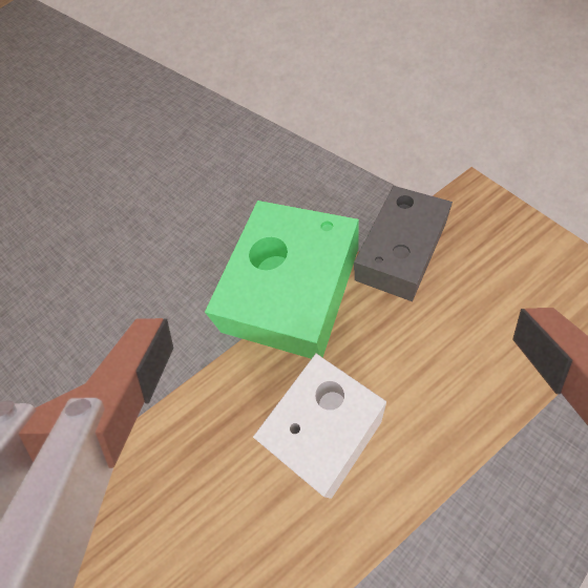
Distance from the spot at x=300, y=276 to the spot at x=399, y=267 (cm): 8
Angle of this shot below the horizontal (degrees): 61
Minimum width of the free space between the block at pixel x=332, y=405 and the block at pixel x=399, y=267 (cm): 10
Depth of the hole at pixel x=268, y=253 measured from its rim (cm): 3
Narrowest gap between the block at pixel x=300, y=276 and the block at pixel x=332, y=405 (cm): 2
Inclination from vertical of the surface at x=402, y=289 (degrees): 0
